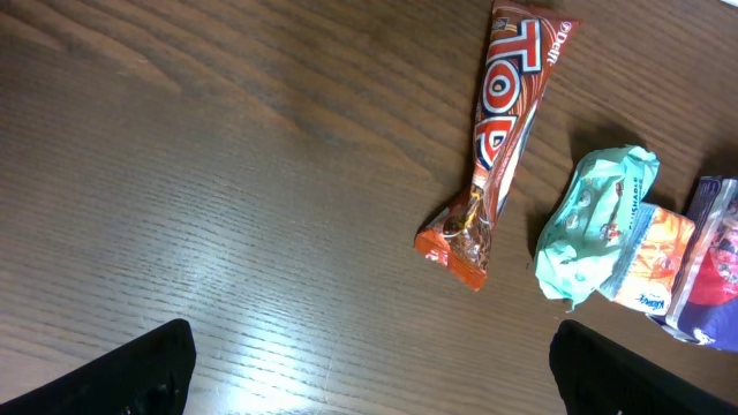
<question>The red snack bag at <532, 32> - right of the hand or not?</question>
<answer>yes</answer>
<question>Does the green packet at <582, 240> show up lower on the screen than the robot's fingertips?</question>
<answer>no</answer>
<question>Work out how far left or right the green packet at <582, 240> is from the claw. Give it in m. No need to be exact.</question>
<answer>right by 0.14 m</answer>
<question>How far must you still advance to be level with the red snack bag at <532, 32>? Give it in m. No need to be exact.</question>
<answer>approx. 0.16 m</answer>
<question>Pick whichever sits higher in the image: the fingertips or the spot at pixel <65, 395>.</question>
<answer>the fingertips</answer>
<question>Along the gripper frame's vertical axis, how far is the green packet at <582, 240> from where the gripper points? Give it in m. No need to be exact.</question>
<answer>down by 0.05 m</answer>
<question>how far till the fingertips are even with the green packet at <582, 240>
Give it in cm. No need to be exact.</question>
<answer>approx. 14 cm</answer>
